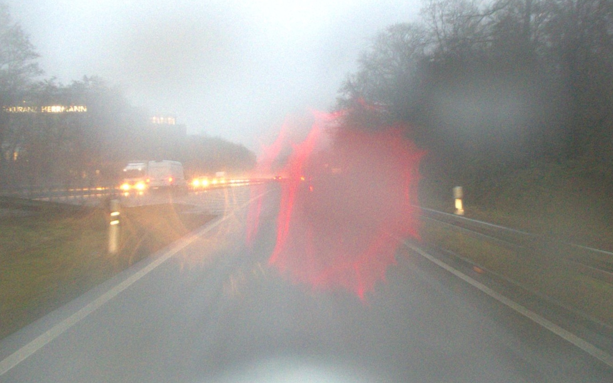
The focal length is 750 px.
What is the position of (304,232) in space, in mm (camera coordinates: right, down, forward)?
(-68, 1412, 27090)

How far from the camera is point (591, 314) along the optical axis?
8.23 meters

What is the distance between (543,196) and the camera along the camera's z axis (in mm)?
26020

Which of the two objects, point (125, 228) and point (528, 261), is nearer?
point (528, 261)

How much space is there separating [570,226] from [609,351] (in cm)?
1615

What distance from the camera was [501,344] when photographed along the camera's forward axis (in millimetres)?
6967

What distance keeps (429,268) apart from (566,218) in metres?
11.5

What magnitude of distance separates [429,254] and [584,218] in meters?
10.4

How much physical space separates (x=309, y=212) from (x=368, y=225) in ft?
7.12

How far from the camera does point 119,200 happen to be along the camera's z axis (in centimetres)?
1427

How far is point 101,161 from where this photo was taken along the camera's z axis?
46.4ft

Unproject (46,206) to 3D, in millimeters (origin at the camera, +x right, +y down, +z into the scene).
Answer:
(-7451, 401, 21478)

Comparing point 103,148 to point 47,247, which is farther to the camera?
point 47,247

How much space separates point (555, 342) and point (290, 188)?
65.3 feet

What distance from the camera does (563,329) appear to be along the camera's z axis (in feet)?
25.1

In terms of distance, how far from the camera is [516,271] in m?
11.6

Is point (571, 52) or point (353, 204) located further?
point (571, 52)

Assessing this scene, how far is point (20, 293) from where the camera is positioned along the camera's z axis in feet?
31.6

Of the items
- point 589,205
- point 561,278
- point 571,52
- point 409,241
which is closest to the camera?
point 561,278

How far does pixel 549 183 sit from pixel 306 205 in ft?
27.9

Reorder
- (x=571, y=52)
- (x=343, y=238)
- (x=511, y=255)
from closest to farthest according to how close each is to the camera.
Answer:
(x=511, y=255) < (x=343, y=238) < (x=571, y=52)

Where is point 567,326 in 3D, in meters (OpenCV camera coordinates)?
(2.73, 1.34, 7.78)

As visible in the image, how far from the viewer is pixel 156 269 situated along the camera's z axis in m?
12.4
